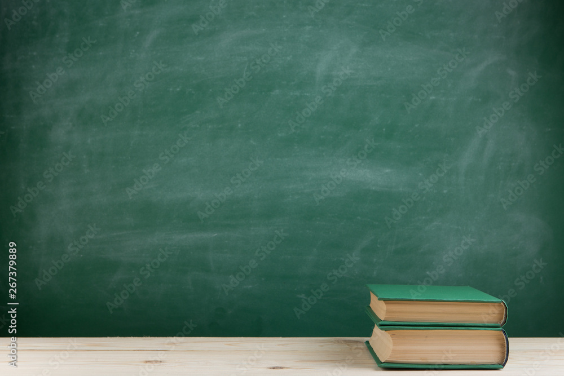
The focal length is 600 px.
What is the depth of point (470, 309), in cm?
61.3
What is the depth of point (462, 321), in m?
0.613
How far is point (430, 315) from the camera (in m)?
0.614
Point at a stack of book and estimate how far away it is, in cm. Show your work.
Pixel: (437, 327)
Edges: (368, 315), (506, 334)
Apparent span = √((506 - 368)² + (334 - 315)²) = 139 px
Real span ≈ 14.1 cm
Depth = focal length · real span / apparent span = 600 · 14.1 / 139 = 60.9 cm
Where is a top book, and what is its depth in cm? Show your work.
Pixel: (436, 306)
Edges: (370, 301), (506, 310)
Apparent span = √((506 - 370)² + (310 - 301)²) = 136 px
Real span ≈ 13.8 cm
Depth = focal length · real span / apparent span = 600 · 13.8 / 136 = 60.9 cm
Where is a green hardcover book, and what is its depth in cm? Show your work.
Pixel: (437, 346)
Edges: (365, 343), (509, 349)
Apparent span = √((509 - 365)² + (349 - 343)²) = 144 px
Real span ≈ 14.6 cm
Depth = focal length · real span / apparent span = 600 · 14.6 / 144 = 60.8 cm
